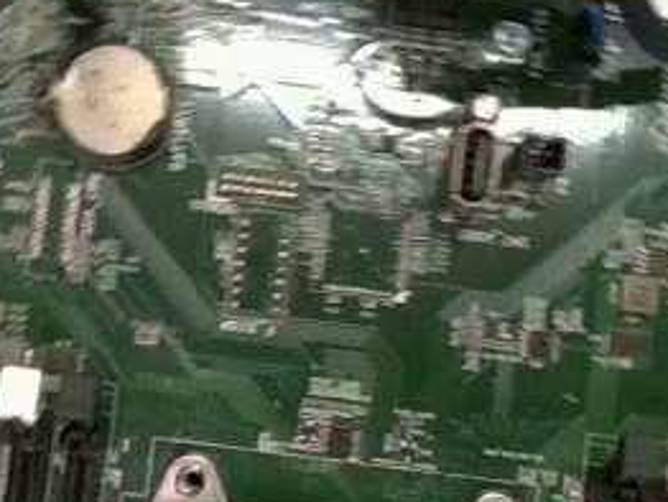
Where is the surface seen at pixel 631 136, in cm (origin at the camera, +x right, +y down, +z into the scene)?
(5.5, -2.1, 19.5)

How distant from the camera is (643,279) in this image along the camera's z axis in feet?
0.62

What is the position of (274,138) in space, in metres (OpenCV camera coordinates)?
(-0.011, -0.020, 0.190)

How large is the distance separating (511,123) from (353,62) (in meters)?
0.03

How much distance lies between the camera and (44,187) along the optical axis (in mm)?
186

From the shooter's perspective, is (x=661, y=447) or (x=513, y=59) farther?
(x=513, y=59)

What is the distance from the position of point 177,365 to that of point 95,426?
0.065ft

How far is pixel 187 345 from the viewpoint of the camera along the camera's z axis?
0.602 ft

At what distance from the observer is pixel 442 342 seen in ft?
0.61

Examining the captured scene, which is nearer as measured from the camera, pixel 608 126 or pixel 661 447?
pixel 661 447

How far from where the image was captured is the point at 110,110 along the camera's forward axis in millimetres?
183

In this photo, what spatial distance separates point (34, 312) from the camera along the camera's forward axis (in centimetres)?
18.3

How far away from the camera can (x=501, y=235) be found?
19.1 centimetres

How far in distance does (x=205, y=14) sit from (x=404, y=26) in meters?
0.04

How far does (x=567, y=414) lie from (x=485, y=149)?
0.166 feet

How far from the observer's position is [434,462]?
7.22 inches

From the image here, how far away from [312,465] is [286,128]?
2.44 inches

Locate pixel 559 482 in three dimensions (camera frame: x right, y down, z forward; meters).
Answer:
(0.041, 0.043, 0.184)

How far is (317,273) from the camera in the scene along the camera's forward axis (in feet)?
0.61

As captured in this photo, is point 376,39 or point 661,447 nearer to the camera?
point 661,447
